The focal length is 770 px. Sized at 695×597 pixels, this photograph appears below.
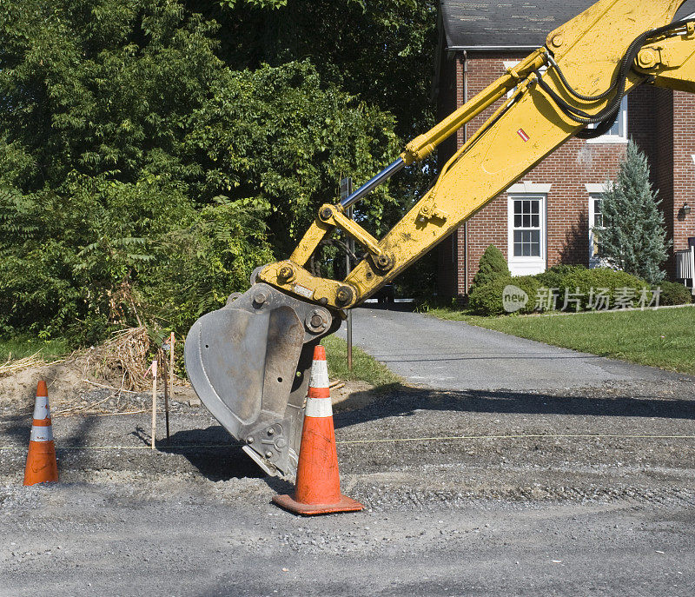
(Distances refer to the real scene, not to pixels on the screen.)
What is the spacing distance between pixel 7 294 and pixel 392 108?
70.4ft

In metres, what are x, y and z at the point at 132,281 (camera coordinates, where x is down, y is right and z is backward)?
(-0.23, -3.06, -10.89)

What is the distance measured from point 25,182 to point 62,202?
593 centimetres

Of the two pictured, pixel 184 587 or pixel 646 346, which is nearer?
pixel 184 587

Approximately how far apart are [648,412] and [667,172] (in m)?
16.4

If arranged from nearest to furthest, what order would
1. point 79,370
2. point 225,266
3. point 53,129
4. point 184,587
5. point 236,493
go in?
point 184,587, point 236,493, point 79,370, point 225,266, point 53,129

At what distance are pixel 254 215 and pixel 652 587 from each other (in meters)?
11.8

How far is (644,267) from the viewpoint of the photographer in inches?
855

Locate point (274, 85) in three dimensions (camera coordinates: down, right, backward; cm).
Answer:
(-577, -197, -2075)

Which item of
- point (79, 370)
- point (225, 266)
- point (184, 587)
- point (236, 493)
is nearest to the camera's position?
point (184, 587)

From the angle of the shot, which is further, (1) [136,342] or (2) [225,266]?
(2) [225,266]

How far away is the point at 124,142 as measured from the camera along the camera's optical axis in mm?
16875

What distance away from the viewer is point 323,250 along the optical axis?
2264cm

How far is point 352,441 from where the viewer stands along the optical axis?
6738 millimetres

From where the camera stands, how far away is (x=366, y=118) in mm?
21688

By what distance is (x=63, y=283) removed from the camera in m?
11.5

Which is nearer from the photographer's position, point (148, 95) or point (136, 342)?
point (136, 342)

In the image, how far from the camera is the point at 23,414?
336 inches

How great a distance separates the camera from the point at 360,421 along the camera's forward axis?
7.65 m

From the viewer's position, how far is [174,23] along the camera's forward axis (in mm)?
18531

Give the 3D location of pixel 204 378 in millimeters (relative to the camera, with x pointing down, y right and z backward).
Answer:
(542, -970, -5191)

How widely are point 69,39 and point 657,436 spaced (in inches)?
604

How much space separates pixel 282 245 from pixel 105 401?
13.8 metres
